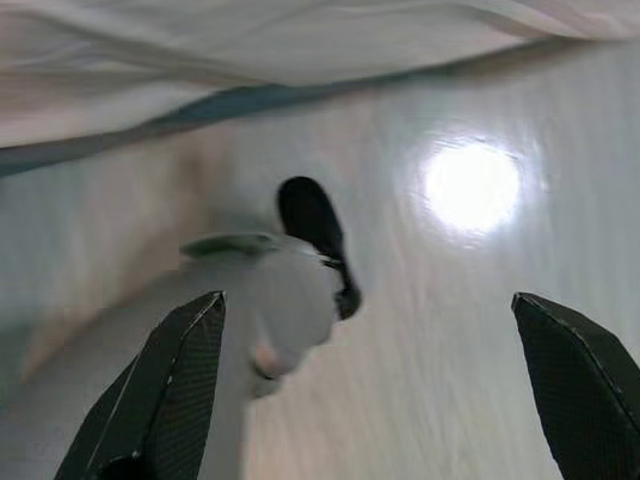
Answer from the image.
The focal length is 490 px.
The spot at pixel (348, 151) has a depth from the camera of 60.5 cm.
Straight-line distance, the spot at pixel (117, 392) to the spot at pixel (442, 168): 56.8 cm.
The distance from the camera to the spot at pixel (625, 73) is 56.9 cm.
